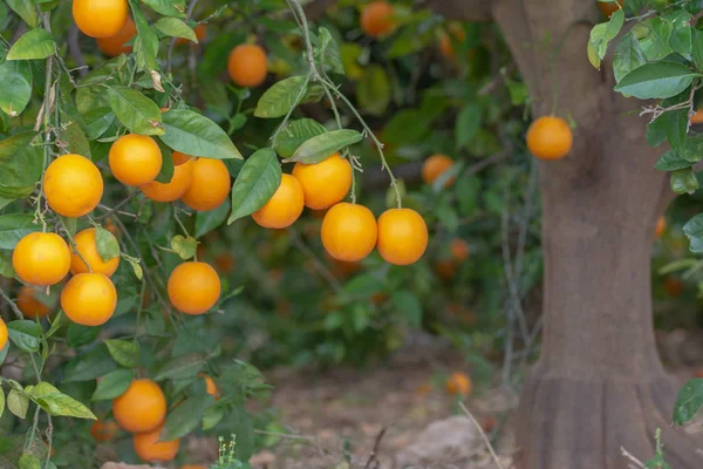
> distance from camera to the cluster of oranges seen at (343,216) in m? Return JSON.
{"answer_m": 1.7}
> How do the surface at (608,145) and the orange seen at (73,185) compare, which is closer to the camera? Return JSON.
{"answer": "orange seen at (73,185)"}
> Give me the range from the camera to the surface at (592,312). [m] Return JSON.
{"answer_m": 2.1}
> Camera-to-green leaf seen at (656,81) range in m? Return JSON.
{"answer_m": 1.6}
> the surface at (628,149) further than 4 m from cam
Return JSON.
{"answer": false}
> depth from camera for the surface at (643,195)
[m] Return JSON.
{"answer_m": 2.1}
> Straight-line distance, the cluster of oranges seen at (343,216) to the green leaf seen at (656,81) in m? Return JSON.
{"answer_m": 0.4}
